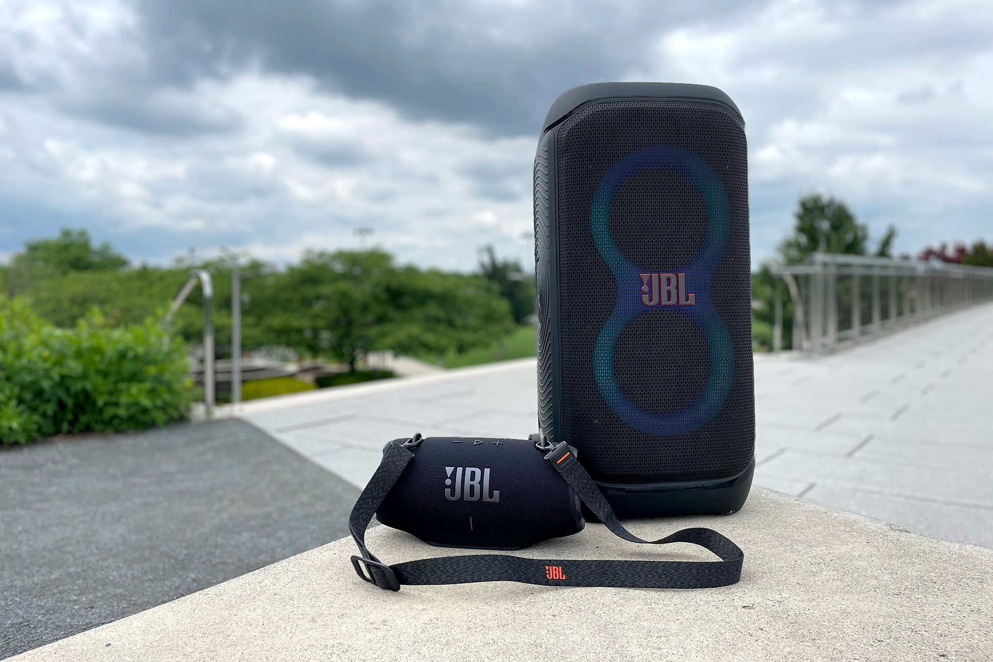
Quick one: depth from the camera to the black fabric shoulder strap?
1.038 metres

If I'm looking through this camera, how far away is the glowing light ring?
1.172 metres

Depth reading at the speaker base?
1.201 metres

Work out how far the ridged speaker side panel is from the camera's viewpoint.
1.219 metres

